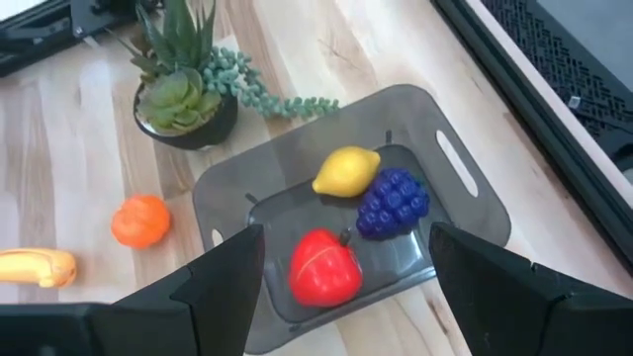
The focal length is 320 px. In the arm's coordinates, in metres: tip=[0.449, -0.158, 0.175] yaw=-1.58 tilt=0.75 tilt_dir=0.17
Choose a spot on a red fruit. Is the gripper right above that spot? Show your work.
Red fruit: pixel (326, 276)
Going straight down, the gripper lands at: (363, 273)
Gap right in the image ≈ -0.026 m
Gap up in the image ≈ -0.002 m
Image right, in the arm's axes = (cos(yaw), sin(yaw)) = (cos(-1.58), sin(-1.58)) = (-0.009, -1.000)
Image up, in the arm's axes = (-sin(yaw), cos(yaw)) = (1.000, -0.009)
Move = gap right × image right + gap up × image up = -0.026 × (-0.009, -1.000) + (-0.002) × (1.000, -0.009) = (-0.002, 0.026) m
Goal = tip + move = (0.449, -0.158) + (-0.002, 0.026) = (0.447, -0.132) m
Length of the move = √((-0.002)² + 0.026²) = 0.026 m
Lined up (within 0.02 m)? 0.026 ≥ 0.02, so no
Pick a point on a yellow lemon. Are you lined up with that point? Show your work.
Yellow lemon: pixel (346, 174)
Going straight down, the gripper lands at: (363, 273)
Gap right in the image ≈ -0.010 m
Gap up in the image ≈ 0.080 m
Image right, in the arm's axes = (cos(yaw), sin(yaw)) = (cos(-1.58), sin(-1.58)) = (-0.009, -1.000)
Image up, in the arm's axes = (-sin(yaw), cos(yaw)) = (1.000, -0.009)
Move = gap right × image right + gap up × image up = -0.010 × (-0.009, -1.000) + 0.080 × (1.000, -0.009) = (0.080, 0.009) m
Goal = tip + move = (0.449, -0.158) + (0.080, 0.009) = (0.529, -0.149) m
Length of the move = √(0.080² + 0.009²) = 0.081 m
Lined up (within 0.02 m)? 0.081 ≥ 0.02, so no
